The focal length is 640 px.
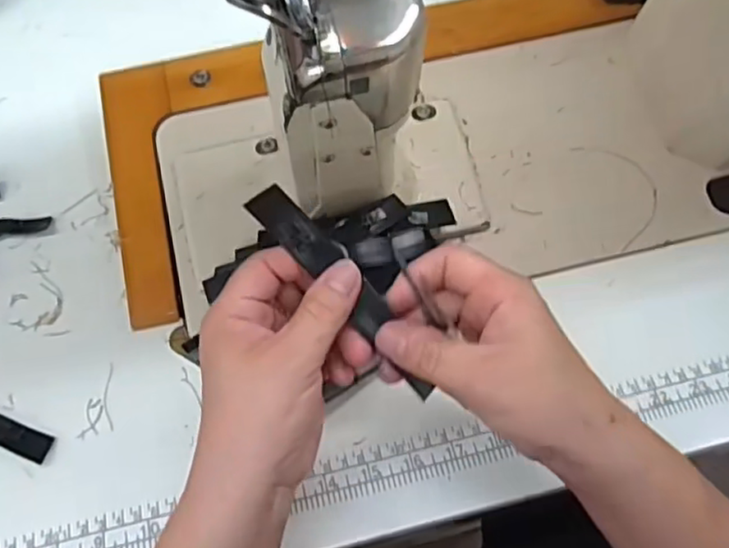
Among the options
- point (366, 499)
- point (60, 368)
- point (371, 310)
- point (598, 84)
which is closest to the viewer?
point (371, 310)

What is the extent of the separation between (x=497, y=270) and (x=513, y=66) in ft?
0.77

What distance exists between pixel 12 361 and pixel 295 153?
23.7cm

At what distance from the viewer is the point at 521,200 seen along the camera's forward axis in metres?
0.44

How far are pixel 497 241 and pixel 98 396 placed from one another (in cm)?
27.5

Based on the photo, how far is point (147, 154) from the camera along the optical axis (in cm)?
45.4

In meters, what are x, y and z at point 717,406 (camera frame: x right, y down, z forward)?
(0.209, 0.078, 0.383)

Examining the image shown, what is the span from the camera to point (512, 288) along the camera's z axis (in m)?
0.29

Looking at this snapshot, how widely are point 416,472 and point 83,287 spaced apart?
250 mm

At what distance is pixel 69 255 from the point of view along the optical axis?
44.5 cm

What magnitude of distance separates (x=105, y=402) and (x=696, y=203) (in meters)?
0.41

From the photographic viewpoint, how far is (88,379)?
40.2 centimetres

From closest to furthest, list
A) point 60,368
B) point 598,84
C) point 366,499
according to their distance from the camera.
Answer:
point 366,499
point 60,368
point 598,84

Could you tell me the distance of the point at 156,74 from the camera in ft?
1.57

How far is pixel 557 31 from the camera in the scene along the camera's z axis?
48.5 cm

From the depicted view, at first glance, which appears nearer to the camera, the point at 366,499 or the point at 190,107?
the point at 366,499

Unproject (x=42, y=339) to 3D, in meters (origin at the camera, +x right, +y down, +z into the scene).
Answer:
(-0.209, 0.042, 0.416)

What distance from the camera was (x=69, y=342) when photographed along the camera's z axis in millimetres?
416

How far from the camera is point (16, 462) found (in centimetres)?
37.7

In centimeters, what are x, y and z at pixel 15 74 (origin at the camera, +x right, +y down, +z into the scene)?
(-28.9, -16.5, 52.9)

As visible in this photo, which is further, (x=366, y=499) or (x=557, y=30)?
(x=557, y=30)

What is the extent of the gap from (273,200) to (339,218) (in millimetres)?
117
